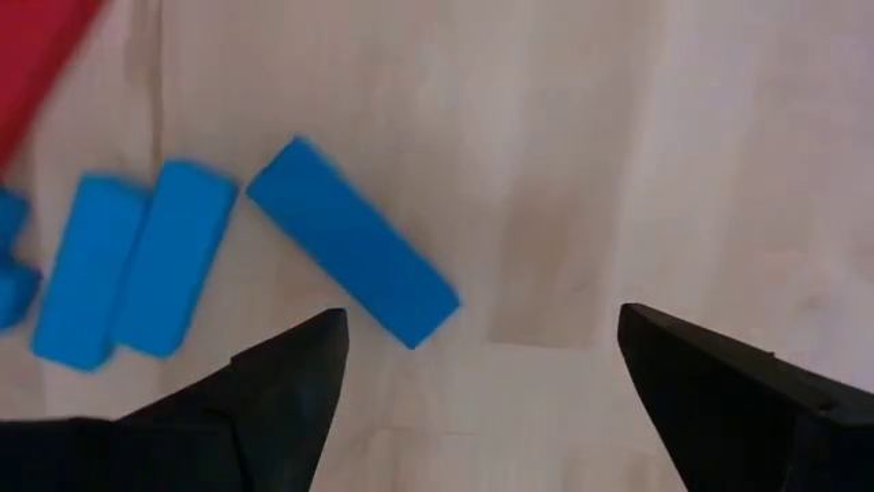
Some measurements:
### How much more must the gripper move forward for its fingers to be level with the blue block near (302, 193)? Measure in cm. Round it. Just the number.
6

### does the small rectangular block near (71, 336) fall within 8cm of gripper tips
no

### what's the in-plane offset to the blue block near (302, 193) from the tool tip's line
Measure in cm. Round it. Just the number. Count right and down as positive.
[-6, -2]

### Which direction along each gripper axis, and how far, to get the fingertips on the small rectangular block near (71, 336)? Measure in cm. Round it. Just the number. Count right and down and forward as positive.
[-15, 3, 5]

